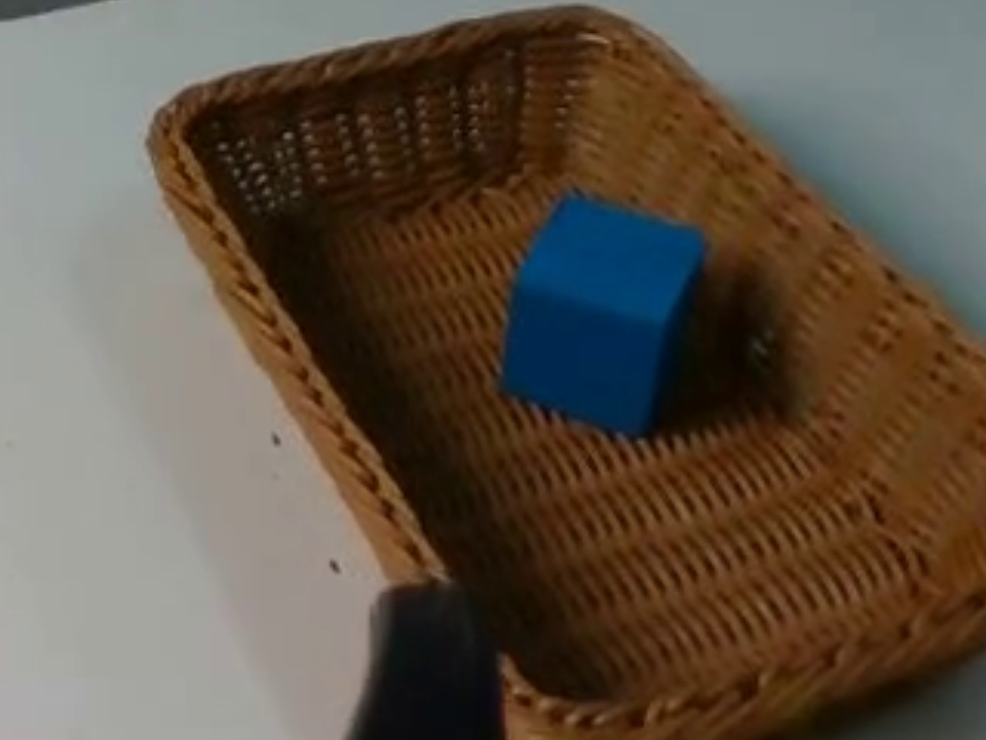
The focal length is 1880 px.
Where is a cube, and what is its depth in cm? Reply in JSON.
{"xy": [602, 312], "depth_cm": 58.2}
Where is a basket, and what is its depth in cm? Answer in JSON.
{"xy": [901, 553], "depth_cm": 57.0}
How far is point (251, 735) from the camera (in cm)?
53.2
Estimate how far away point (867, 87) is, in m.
0.782
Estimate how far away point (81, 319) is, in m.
0.666
